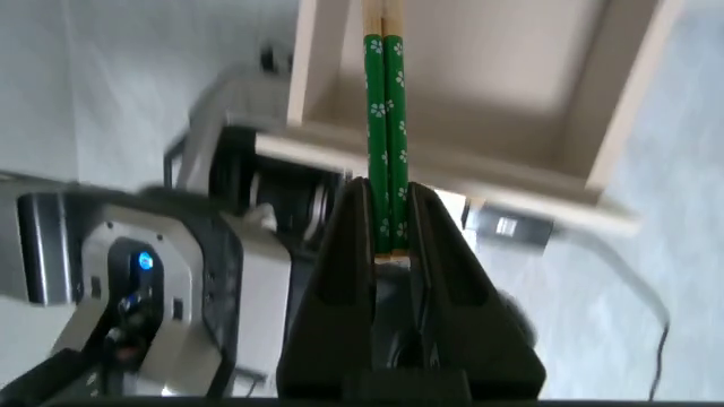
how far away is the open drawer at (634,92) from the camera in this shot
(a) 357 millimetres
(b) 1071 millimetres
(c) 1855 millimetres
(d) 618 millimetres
a
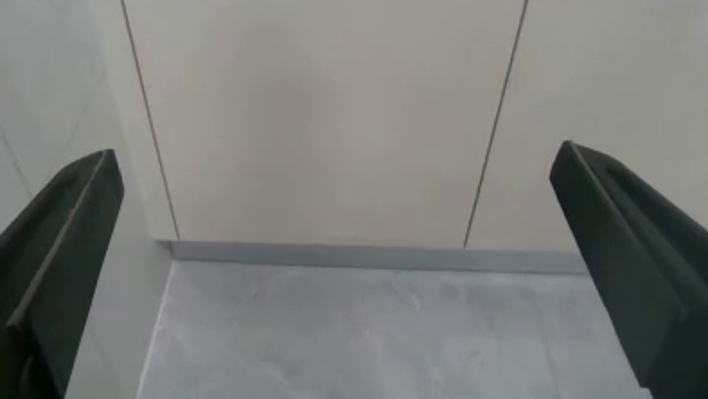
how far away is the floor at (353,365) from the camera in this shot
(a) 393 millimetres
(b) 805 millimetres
b
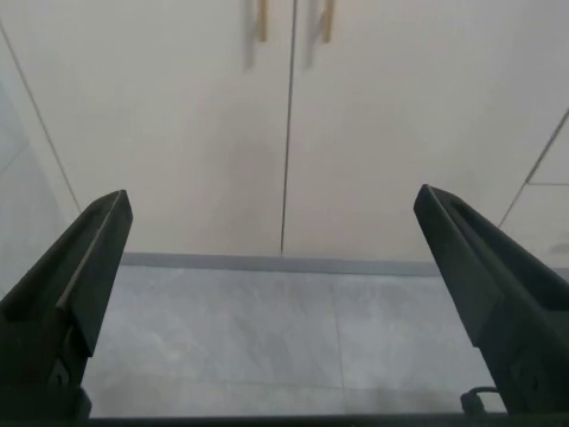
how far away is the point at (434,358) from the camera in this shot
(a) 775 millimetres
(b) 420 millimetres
a
